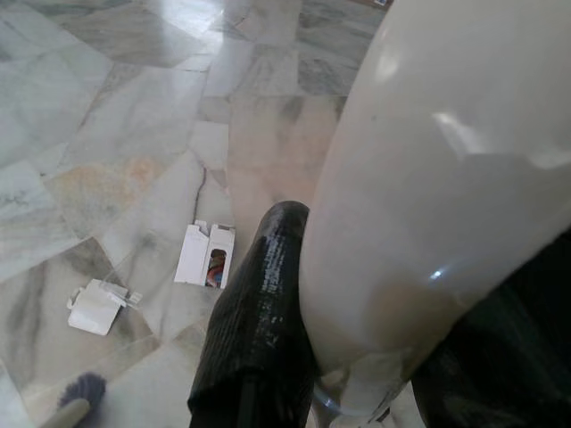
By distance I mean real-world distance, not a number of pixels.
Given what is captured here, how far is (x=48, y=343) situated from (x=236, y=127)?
0.713 metres

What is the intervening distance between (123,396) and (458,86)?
2.568 ft

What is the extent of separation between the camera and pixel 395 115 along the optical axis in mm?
65

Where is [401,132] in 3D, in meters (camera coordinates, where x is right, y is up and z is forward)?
(0.021, 0.014, 0.065)

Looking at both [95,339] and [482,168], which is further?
[95,339]

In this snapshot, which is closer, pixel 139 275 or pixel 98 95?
pixel 139 275

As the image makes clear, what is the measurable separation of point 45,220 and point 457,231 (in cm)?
99.0

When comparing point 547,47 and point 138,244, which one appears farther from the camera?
point 138,244

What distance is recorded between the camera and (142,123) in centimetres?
105.7

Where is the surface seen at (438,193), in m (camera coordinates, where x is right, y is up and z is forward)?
(0.027, 0.003, 0.064)

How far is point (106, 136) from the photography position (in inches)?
39.89

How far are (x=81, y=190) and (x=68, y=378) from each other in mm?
447

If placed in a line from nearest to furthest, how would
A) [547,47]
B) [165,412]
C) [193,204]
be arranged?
[547,47], [165,412], [193,204]

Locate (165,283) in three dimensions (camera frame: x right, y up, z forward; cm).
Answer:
(-26.4, -15.9, 80.0)

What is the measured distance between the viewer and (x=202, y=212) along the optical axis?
91.4 centimetres

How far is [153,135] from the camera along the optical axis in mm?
1036

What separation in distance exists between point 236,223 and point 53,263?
0.413 metres

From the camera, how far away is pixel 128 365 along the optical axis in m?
0.702

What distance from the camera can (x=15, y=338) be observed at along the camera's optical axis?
2.314 ft

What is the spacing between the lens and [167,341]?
0.735 meters

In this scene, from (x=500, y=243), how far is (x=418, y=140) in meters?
0.023

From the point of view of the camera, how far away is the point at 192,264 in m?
0.793

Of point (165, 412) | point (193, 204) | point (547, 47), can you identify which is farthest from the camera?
point (193, 204)
